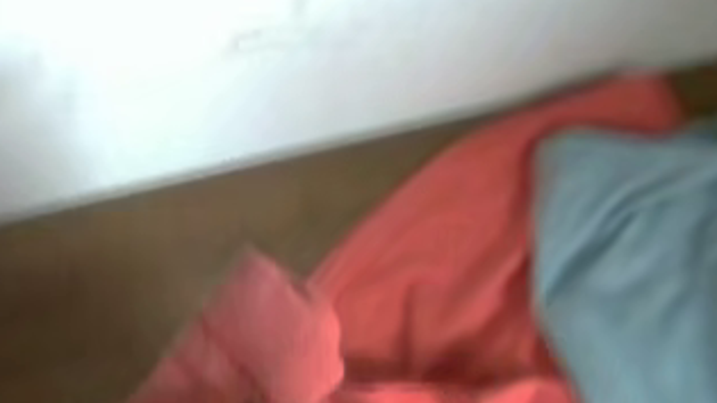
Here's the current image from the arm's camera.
distance camera to point [265, 174] = 535mm
distance camera to point [643, 83] = 555mm
distance camera to point [126, 306] = 483mm
distance camera to point [681, 251] = 503mm
distance camera to point [246, 110] = 481mm
distance camera to point [460, 262] = 501mm
point [565, 73] camera depth = 559mm
